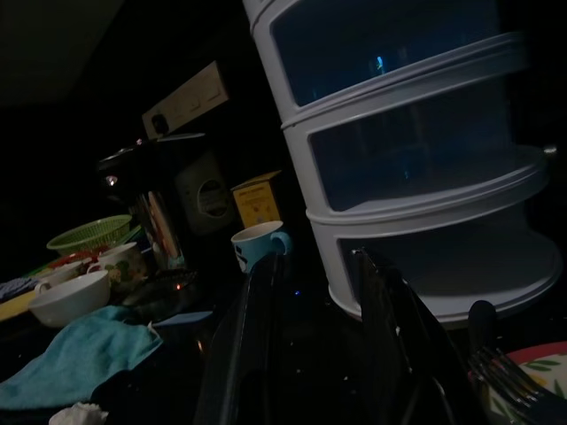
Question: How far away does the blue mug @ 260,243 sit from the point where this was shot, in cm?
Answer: 52.3

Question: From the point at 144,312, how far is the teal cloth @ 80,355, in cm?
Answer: 10.9

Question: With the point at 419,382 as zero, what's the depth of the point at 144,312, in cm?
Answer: 48.3

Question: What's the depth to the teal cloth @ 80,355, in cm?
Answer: 44.9

